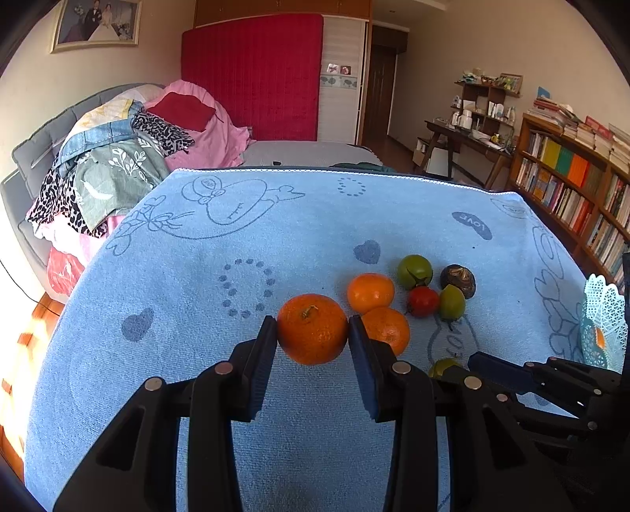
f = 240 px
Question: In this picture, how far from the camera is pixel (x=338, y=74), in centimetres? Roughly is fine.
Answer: I'd estimate 248 centimetres.

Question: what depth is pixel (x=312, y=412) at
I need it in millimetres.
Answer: Estimated at 133 millimetres.

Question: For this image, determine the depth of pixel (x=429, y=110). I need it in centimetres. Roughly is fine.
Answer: The camera is 282 centimetres from pixel (x=429, y=110).

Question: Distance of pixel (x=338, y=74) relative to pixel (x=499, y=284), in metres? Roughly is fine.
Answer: 3.33 metres or so.

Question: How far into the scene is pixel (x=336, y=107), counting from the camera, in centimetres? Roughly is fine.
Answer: Around 273 centimetres.

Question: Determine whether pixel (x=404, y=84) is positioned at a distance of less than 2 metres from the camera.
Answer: no

